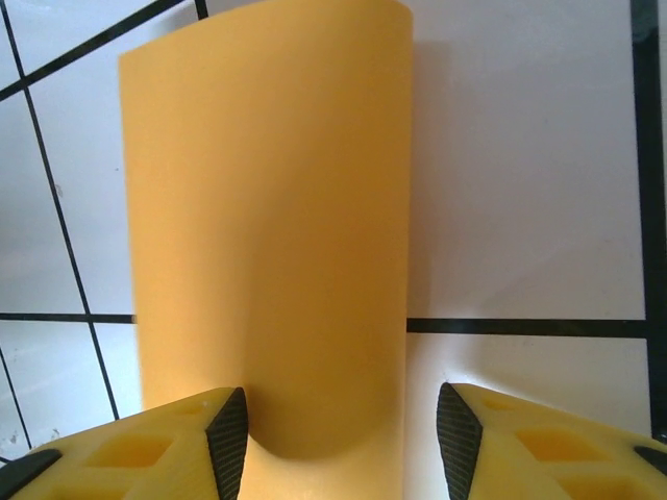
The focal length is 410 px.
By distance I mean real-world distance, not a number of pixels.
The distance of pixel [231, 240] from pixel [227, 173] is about 1.7 cm.
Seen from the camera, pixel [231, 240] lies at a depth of 10.6 cm.
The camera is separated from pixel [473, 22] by 8.5 cm.
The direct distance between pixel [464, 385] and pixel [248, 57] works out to 8.7 cm.
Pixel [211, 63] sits 9.9 cm from the camera.
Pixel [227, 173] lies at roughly 10.2 cm from the camera.
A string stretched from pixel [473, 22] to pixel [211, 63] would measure 6.1 cm.
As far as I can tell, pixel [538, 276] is 9.0 cm from the camera.
